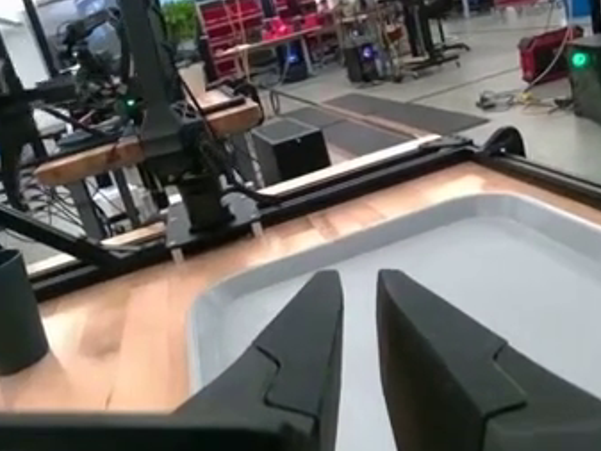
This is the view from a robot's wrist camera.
[INFO] the spot at pixel (150,32) observed depth (cm): 66
[INFO] the spot at pixel (475,275) observed depth (cm): 50
[INFO] the spot at pixel (312,234) observed depth (cm): 69
